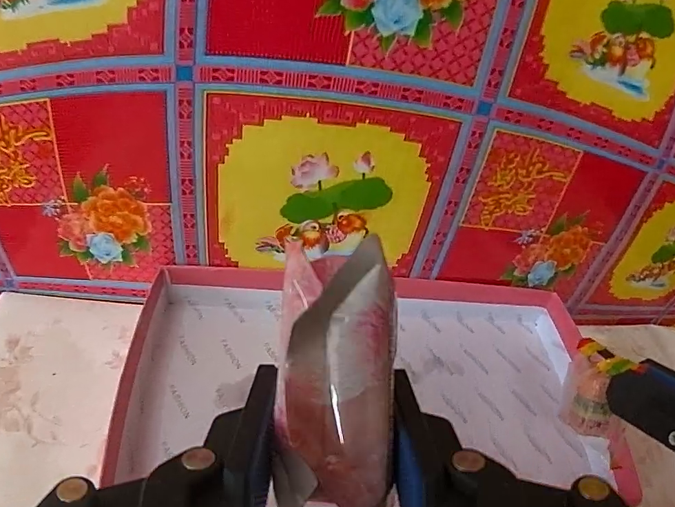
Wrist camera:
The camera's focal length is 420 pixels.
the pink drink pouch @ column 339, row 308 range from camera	9 cm
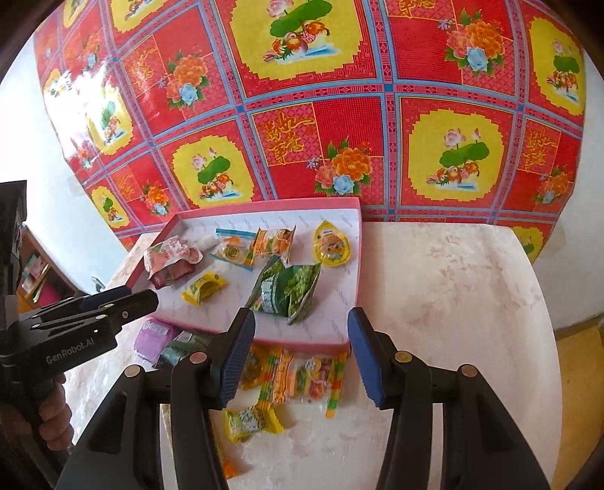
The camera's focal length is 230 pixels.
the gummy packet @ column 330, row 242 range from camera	23 cm
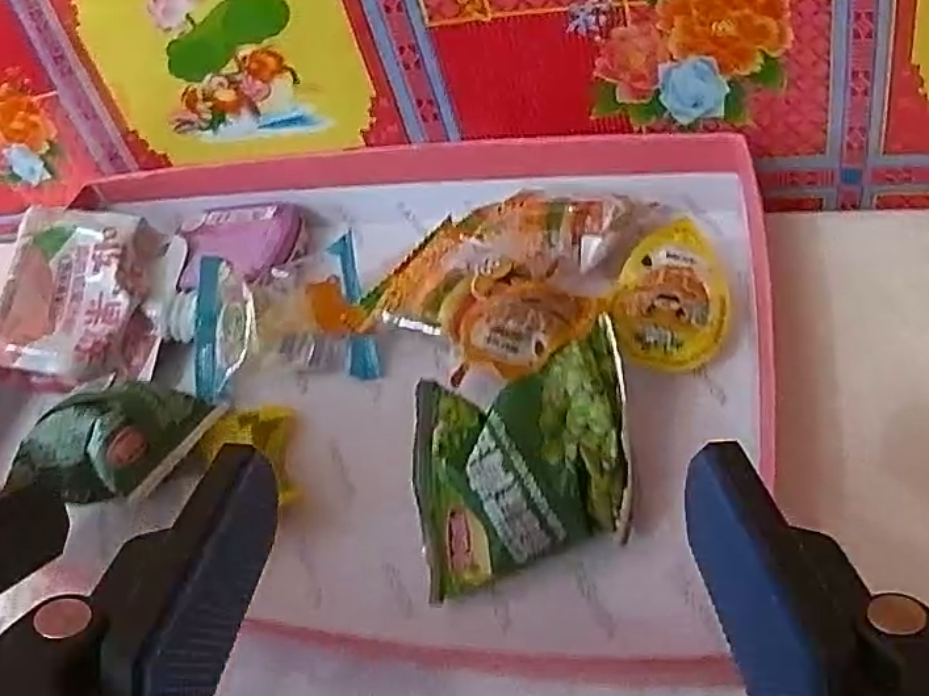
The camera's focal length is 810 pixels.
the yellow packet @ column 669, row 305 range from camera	23 cm
